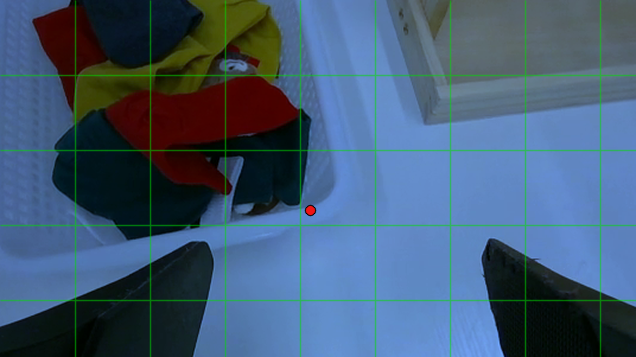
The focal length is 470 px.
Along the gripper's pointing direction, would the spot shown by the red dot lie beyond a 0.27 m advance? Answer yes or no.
No

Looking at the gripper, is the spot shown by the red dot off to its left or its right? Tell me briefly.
Left for the spot shown by the red dot.

